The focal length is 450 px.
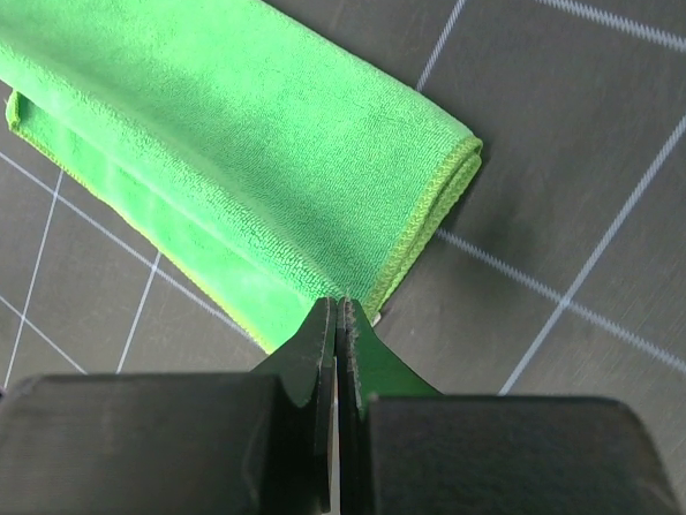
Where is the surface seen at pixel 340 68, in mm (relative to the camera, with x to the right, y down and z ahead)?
(-1, -90, 213)

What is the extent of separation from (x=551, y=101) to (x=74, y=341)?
346 mm

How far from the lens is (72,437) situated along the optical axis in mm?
32

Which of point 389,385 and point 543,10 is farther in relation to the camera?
point 543,10

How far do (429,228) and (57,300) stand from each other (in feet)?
0.95

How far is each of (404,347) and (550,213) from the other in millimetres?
94

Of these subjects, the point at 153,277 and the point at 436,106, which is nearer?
the point at 436,106

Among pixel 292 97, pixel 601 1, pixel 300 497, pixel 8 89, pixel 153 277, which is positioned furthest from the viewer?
pixel 8 89

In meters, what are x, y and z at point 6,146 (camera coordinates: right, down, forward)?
(-0.256, -0.084, 0.340)

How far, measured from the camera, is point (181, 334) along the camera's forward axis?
0.947 ft

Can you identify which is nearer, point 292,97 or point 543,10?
point 543,10

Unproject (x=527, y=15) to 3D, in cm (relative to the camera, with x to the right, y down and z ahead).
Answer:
(7.9, -10.3, 19.0)

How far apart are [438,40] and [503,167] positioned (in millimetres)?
66

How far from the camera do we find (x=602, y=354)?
0.630 ft

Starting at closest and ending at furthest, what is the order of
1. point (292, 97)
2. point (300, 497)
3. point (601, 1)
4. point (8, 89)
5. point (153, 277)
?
point (300, 497)
point (601, 1)
point (292, 97)
point (153, 277)
point (8, 89)

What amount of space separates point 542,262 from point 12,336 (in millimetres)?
399

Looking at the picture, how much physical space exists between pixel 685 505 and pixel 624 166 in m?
0.14

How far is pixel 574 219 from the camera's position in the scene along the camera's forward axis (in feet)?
0.63

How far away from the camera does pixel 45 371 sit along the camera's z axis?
1.152ft

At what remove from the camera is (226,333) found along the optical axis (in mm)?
274

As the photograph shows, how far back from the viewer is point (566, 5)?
184mm

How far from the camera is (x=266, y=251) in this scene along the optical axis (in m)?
0.17

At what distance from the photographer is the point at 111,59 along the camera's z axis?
244 mm
